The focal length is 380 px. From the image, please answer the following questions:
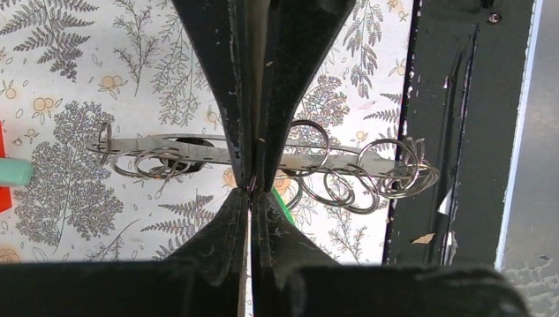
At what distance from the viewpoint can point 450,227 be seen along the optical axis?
391 mm

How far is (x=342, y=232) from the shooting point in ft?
1.23

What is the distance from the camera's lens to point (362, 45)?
35.6 centimetres

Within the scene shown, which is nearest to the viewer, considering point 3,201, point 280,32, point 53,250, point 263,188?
point 280,32

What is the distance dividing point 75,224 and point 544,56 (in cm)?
47.9

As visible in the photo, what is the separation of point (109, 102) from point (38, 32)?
8.1 cm

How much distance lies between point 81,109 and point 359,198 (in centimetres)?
26.6

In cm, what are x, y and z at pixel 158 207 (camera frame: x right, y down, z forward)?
(-10.9, 4.4, 33.7)

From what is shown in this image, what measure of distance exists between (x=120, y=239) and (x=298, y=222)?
0.535ft

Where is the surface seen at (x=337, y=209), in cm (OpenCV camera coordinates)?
(5.5, 4.9, 37.0)

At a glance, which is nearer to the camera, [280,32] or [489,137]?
[280,32]

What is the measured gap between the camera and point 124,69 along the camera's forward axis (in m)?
0.32

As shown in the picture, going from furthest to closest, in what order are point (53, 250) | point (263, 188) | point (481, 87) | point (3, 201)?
point (481, 87), point (53, 250), point (3, 201), point (263, 188)

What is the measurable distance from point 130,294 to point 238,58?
72 mm

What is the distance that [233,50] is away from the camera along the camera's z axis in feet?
0.30

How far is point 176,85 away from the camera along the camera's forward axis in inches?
12.92

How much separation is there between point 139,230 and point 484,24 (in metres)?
0.38

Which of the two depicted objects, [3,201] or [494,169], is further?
[494,169]

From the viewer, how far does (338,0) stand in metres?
0.08

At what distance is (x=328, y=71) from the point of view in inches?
13.89

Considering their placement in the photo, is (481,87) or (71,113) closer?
(71,113)

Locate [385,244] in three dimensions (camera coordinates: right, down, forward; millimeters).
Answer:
(105, 85, 385)

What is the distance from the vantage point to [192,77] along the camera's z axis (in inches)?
12.99
